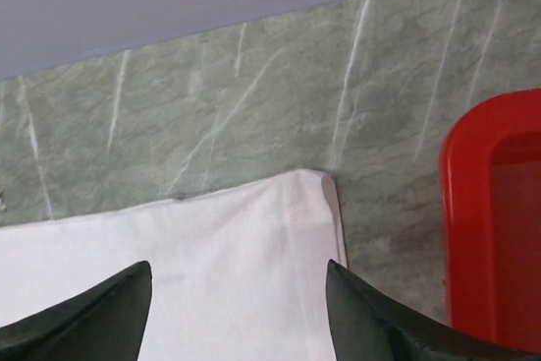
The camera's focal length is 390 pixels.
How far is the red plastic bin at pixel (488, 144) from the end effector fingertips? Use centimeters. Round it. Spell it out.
ten centimetres
